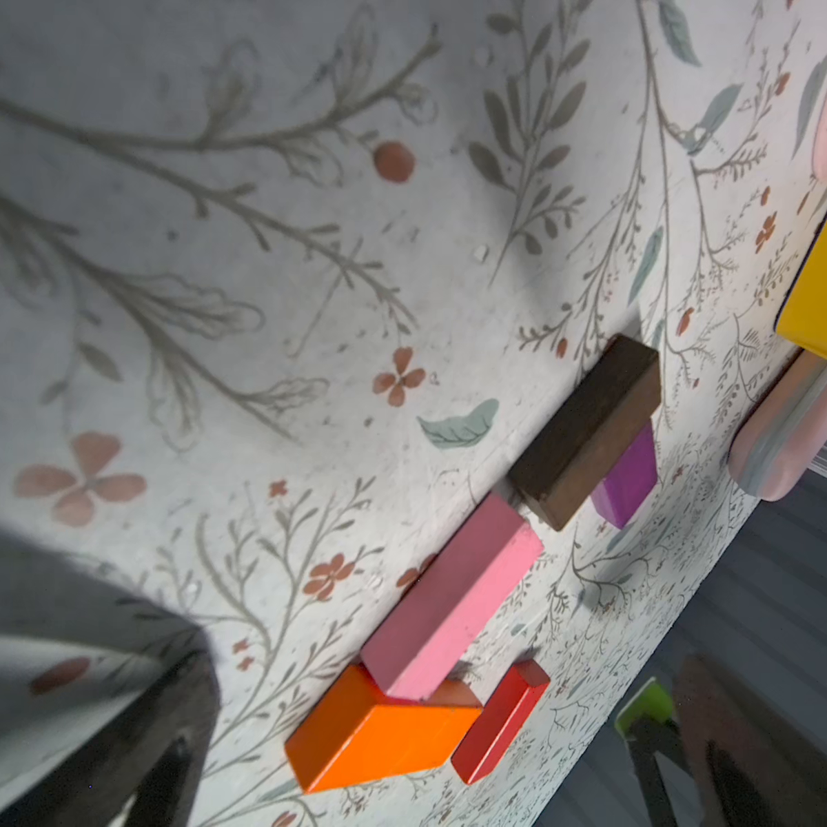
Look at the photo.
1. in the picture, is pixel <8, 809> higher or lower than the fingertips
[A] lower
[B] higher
A
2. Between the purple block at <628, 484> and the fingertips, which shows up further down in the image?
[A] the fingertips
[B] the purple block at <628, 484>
A
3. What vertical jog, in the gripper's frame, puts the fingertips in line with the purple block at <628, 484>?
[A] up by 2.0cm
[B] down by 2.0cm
B
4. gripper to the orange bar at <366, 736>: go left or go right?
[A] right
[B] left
B
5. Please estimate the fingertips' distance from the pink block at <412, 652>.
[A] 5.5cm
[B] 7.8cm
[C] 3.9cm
C
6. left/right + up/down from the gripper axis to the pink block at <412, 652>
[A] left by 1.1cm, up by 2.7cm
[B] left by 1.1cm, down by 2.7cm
B
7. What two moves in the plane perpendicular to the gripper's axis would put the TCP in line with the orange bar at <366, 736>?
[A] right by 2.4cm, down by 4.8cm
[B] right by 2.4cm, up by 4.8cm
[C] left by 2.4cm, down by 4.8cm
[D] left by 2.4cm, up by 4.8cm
C
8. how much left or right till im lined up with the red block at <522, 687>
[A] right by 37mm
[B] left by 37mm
A
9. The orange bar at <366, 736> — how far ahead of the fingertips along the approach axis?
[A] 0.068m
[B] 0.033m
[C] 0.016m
C
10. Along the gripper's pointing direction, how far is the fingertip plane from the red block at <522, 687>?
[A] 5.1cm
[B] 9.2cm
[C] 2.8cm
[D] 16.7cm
B
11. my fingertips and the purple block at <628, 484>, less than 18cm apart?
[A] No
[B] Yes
B
